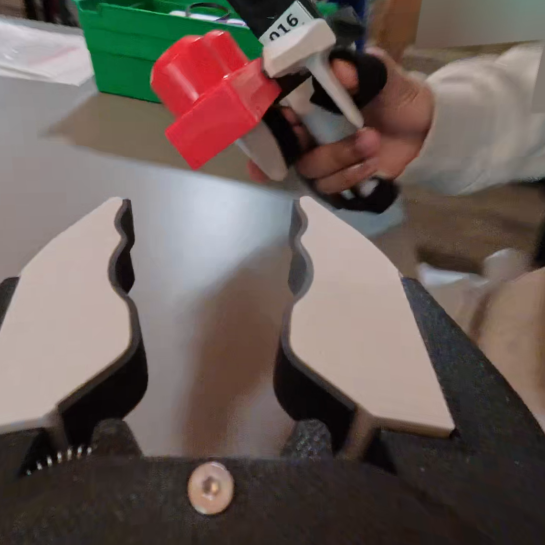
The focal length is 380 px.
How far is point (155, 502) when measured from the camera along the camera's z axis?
0.167 feet

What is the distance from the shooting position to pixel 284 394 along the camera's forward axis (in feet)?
0.27

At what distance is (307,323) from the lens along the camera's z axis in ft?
0.27

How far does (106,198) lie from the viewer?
0.29 meters

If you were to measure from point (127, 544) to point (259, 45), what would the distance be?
431 mm

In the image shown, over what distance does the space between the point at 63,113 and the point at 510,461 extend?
46.1cm

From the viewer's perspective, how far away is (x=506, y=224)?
5.697 ft

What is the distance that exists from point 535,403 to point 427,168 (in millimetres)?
172

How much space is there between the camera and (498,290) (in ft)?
1.10

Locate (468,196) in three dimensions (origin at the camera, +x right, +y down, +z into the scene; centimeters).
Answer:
(86.4, -36.7, 185.8)

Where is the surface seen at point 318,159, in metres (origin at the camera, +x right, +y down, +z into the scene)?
(0.029, -0.078, 0.257)

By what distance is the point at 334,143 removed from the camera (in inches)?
9.94

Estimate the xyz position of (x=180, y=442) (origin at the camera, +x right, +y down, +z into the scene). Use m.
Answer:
(-0.044, 0.076, 0.183)

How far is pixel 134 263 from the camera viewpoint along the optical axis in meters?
0.25

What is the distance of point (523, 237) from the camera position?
1676 millimetres

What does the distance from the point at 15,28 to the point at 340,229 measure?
0.77 meters
